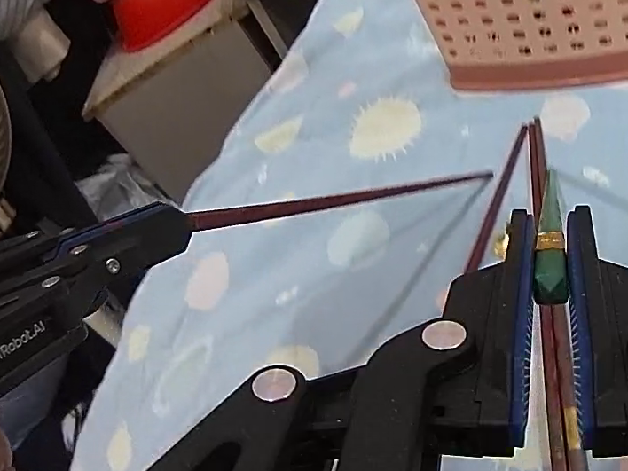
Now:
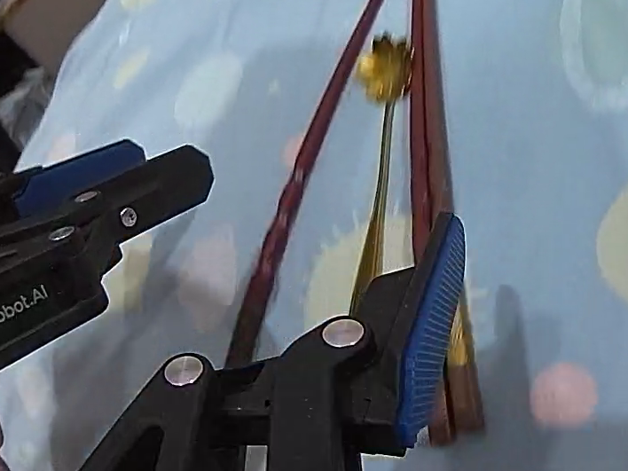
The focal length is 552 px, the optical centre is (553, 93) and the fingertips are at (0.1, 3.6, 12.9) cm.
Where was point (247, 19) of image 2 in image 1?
[389, 184]
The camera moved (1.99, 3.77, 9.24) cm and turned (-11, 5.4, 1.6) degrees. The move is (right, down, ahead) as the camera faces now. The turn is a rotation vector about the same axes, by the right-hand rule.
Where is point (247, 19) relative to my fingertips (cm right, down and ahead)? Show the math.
In image 1: (389, 184)
Lens distortion: too large to triangulate
Estimated depth ≈ 26.5 cm
Right of the camera ≈ -16.6 cm
Down from the camera ≈ -4.1 cm
From the fingertips = (right, down, depth) - fingertips = (-16.6, -4.1, 26.5) - (0.1, 3.6, 12.9) = (-16.7, -7.7, 13.6) cm
Between the fingers? no
